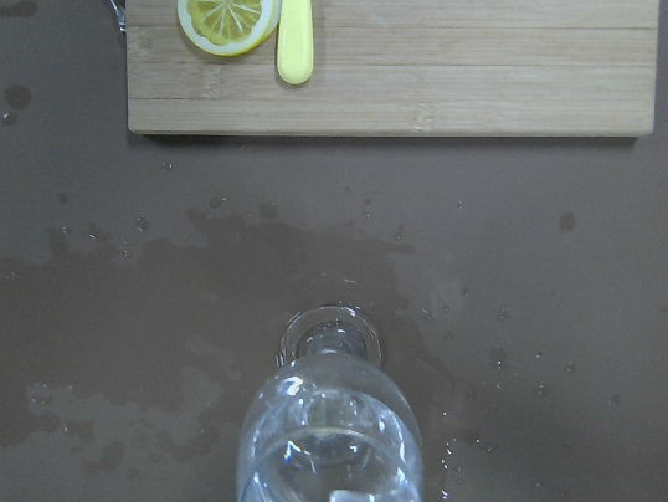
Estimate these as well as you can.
Distance from point (662, 80) to point (472, 435)? Give it in centimetres. Say it as you would aloud. twenty-six centimetres
please estimate depth for point (39, 51)
Give it in centimetres. Say it as you would aloud. thirty-seven centimetres
How far do you reckon point (44, 182) is from point (39, 51)? Give it in centimetres. Say it as you would aloud. eight centimetres
For this image, is point (591, 147) less than 30 centimetres away from the camera? Reply YES or NO. NO
Distance between point (648, 249) and point (591, 147) please
Give it in centimetres. Say it as you would aloud. eight centimetres
